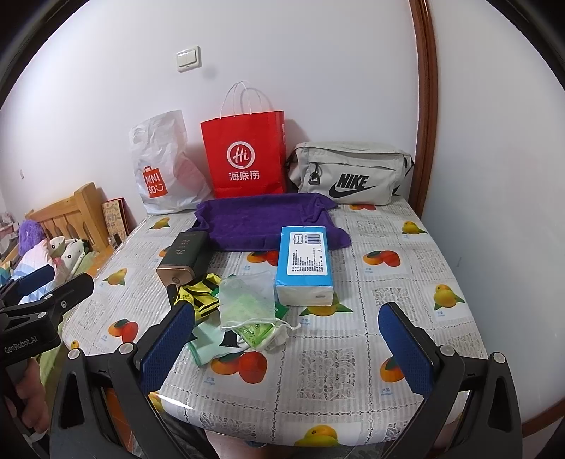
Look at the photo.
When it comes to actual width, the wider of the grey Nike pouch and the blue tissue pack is the grey Nike pouch.
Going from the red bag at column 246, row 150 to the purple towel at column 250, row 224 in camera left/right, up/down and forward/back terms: 0.02 metres to the right, 0.21 metres down and 0.01 metres back.
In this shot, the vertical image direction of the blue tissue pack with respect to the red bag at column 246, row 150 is down.
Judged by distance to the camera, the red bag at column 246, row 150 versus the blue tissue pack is farther.
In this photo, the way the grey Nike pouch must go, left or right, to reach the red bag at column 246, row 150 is left.
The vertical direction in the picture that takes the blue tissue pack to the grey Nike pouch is up.
